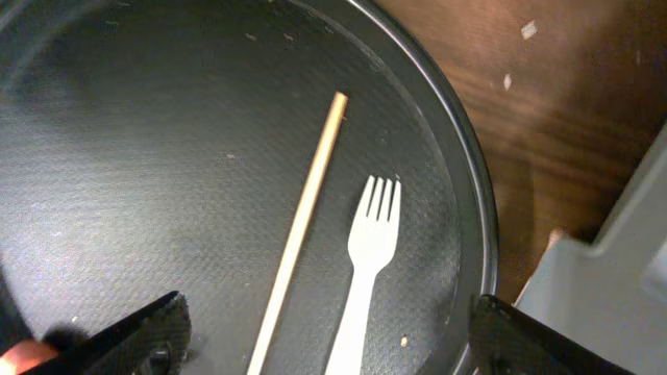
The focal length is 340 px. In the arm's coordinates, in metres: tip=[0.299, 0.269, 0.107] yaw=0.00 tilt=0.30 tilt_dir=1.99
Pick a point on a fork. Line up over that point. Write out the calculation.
Fork: at (373, 233)
Where the gripper would land: (354, 217)
Error right in the picture ≈ 0.011 m
Error up in the picture ≈ -0.009 m
Picture right, in the arm's axes = (cos(yaw), sin(yaw)) = (cos(0.00), sin(0.00)) = (1.000, 0.000)
Picture up, in the arm's axes = (-sin(yaw), cos(yaw)) = (0.000, 1.000)
Move = error right × picture right + error up × picture up = 0.011 × (1.000, 0.000) + (-0.009) × (0.000, 1.000) = (0.011, -0.009) m
Target = tip + move = (0.299, 0.269) + (0.011, -0.009) = (0.310, 0.260) m
Length of the move = √(0.011² + (-0.009)²) = 0.014 m
Lined up before the move (within 0.02 m)? 0.014 < 0.02, so yes
